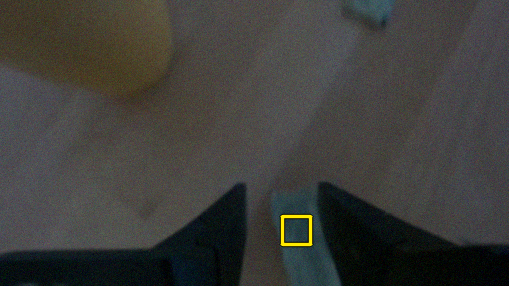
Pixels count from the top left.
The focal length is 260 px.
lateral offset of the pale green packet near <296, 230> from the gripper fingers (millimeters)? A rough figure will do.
right: 9 millimetres
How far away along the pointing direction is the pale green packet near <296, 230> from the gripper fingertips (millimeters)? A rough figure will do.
about 7 millimetres
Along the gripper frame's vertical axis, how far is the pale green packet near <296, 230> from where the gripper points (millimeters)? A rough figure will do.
down: 26 millimetres
